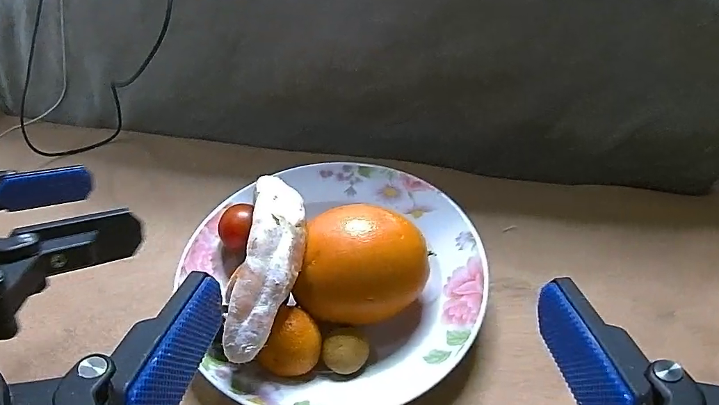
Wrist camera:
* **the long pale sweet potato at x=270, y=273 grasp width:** 2.6cm
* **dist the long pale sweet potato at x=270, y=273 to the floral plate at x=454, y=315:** 9.7cm
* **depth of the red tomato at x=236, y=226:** 23.8cm
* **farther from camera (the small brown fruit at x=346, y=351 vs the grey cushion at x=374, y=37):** the grey cushion
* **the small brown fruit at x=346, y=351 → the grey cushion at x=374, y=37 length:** 19.7cm
